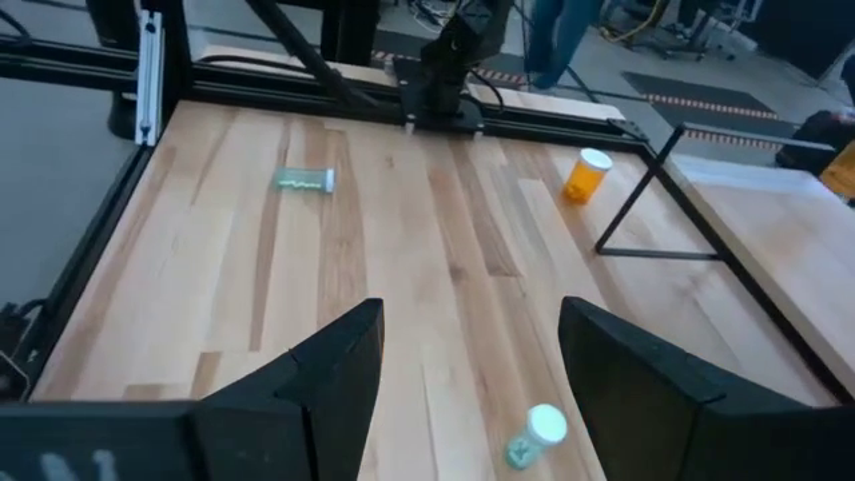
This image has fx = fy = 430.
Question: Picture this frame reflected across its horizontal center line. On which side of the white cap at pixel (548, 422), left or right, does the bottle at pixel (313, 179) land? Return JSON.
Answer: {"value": "left"}

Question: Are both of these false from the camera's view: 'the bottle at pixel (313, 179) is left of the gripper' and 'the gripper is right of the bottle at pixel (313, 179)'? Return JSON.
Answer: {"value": "no"}

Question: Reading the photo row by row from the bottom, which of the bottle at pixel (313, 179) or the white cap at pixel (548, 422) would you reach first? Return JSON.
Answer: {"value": "the white cap"}

